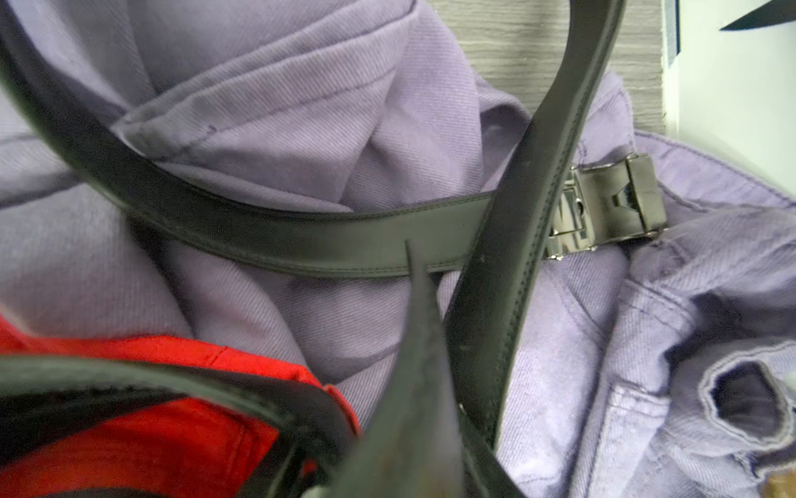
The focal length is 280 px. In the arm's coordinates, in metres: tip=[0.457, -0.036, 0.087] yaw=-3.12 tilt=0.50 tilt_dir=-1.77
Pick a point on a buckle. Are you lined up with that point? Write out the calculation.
Buckle: pixel (609, 210)
Where the gripper would land: (377, 370)
Error right in the image ≈ 0.105 m
Error up in the image ≈ 0.070 m
Image right, in the arm's axes = (cos(yaw), sin(yaw)) = (cos(-3.12), sin(-3.12)) = (-1.000, -0.022)
Image up, in the arm's axes = (-sin(yaw), cos(yaw)) = (0.022, -1.000)
Move = error right · image right + error up · image up = 0.105 · (-1.000, -0.022) + 0.070 · (0.022, -1.000) = (-0.103, -0.072) m
Goal = tip + move = (0.457, -0.036) + (-0.103, -0.072) = (0.354, -0.108) m
Length of the move = √((-0.103)² + (-0.072)²) = 0.126 m
Lined up (within 0.02 m)? 0.126 ≥ 0.02, so no
